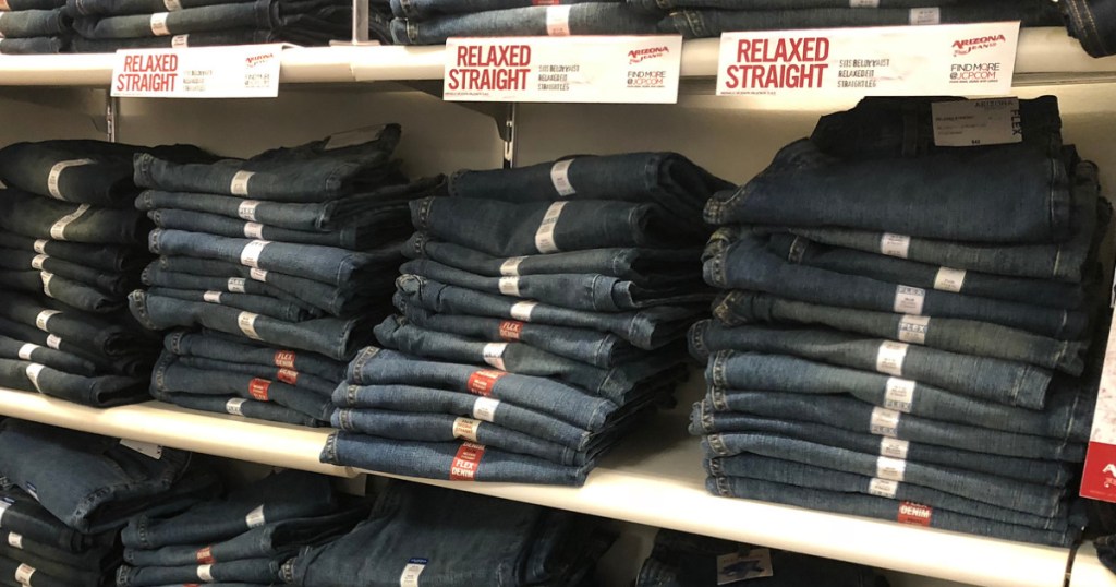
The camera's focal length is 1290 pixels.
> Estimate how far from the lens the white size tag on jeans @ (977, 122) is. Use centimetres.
About 125.2 cm
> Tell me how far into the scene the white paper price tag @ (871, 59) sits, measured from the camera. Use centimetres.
About 111.4 cm
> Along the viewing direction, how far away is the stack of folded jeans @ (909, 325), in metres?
About 1.185 m
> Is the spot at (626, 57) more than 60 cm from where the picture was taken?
Yes
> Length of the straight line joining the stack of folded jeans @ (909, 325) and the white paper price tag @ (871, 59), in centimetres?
About 24.7 cm
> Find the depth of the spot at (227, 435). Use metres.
About 1.516 m
